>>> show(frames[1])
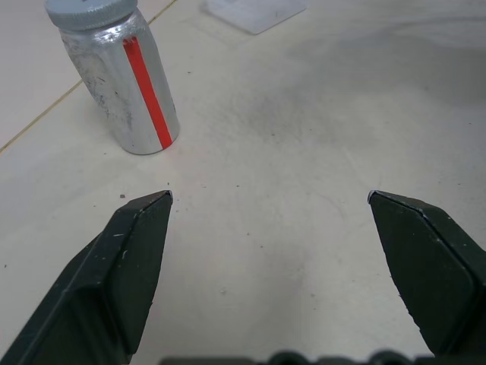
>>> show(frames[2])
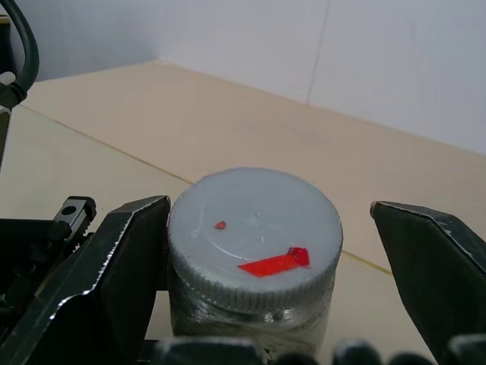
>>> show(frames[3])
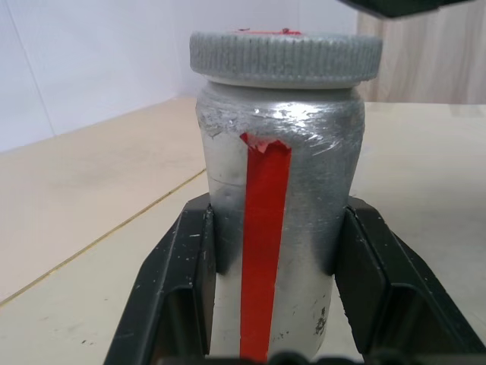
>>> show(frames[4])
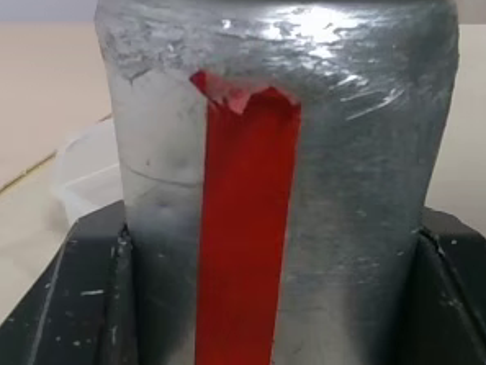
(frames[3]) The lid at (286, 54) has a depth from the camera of 6 centimetres.
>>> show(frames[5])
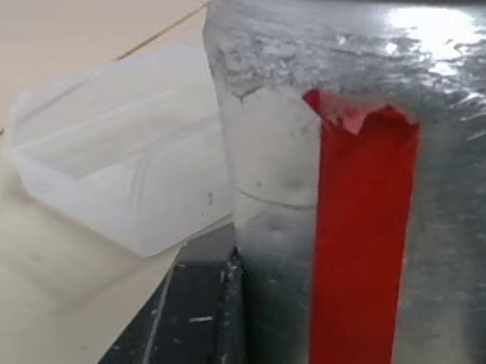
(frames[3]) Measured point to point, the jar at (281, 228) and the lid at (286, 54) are 4 centimetres apart.
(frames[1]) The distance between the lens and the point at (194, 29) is 34 centimetres.
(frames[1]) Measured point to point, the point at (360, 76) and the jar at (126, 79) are 20 centimetres apart.
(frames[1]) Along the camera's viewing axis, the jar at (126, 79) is 19 centimetres out.
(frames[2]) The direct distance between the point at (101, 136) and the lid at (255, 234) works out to 42 centimetres.
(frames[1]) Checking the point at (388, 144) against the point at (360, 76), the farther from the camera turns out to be the point at (360, 76).
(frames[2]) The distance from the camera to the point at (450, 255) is 7 centimetres.
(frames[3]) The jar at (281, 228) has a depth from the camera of 7 centimetres.
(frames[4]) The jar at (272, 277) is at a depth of 7 centimetres.
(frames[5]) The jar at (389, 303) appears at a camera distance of 7 centimetres.
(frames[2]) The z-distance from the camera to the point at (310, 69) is 66 centimetres.
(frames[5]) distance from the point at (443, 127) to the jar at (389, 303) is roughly 2 centimetres
